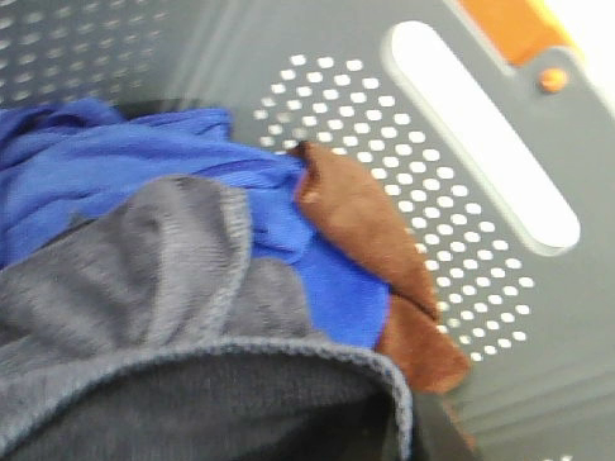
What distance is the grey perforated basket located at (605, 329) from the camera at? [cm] approx. 26.3 cm
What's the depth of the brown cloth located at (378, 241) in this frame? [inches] approx. 11.2 in
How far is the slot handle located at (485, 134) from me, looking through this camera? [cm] approx. 26.0 cm
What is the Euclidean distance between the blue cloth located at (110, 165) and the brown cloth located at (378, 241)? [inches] approx. 4.5 in
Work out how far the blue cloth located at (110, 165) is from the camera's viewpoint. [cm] approx. 25.3 cm
